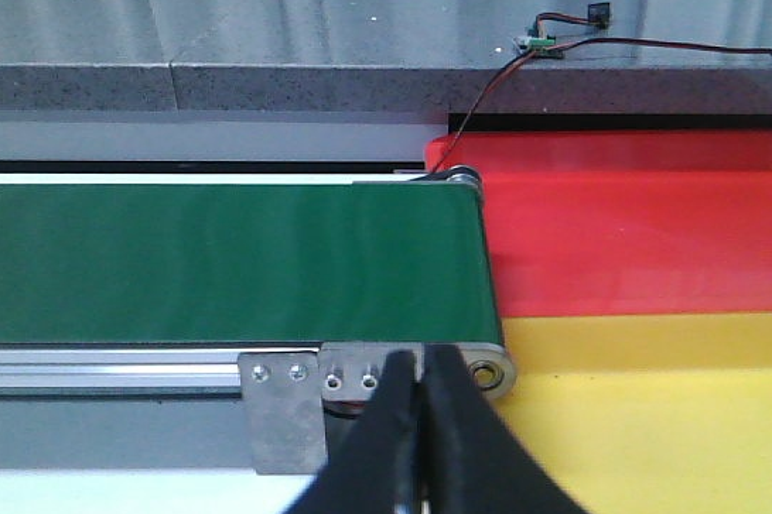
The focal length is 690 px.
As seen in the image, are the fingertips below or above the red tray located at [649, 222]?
below
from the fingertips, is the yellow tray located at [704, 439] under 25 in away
yep
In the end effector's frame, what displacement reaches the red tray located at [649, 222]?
6.5 in right, 4.6 in down, 15.0 in forward
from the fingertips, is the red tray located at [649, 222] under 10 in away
nope
